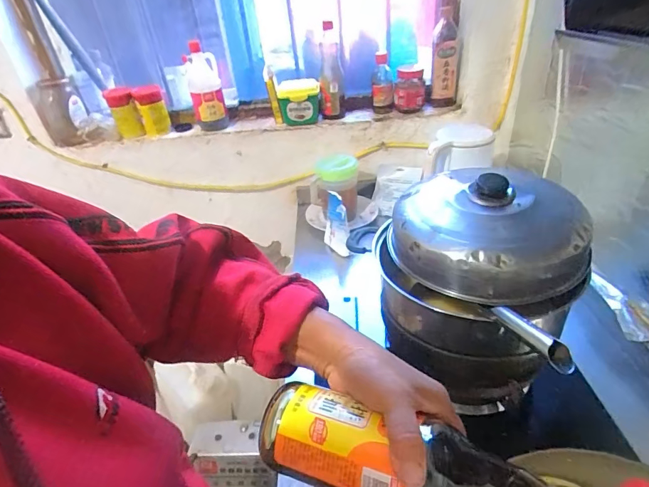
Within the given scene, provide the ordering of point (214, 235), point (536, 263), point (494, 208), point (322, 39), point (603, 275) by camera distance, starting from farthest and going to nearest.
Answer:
1. point (322, 39)
2. point (603, 275)
3. point (494, 208)
4. point (536, 263)
5. point (214, 235)

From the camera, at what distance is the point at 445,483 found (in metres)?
0.26

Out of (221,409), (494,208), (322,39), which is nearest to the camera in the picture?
(494,208)

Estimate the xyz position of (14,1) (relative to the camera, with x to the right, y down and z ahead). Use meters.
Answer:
(-0.777, -0.606, 0.991)

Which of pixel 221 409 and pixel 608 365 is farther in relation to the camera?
pixel 221 409

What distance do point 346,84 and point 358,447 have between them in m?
1.05

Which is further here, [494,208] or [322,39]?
[322,39]

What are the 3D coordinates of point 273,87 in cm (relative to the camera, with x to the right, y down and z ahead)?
(-12.9, -39.7, 100.4)

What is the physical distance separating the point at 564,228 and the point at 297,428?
399mm

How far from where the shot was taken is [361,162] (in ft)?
3.77

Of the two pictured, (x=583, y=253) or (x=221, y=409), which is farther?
(x=221, y=409)

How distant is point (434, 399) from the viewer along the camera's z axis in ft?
0.96

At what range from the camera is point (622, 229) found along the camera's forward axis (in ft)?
2.30

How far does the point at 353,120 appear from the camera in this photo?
3.620ft

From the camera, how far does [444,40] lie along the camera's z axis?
1031mm

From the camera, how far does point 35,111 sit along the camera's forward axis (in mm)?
1051

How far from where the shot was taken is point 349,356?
301 mm

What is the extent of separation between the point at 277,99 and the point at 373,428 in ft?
3.04

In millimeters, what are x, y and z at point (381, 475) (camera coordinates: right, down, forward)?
(37, 151, 257)

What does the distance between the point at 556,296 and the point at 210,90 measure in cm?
95.4

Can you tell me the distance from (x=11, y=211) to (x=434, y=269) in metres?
0.44

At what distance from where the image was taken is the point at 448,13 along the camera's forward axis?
1.09 meters

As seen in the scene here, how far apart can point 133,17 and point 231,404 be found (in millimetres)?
1175
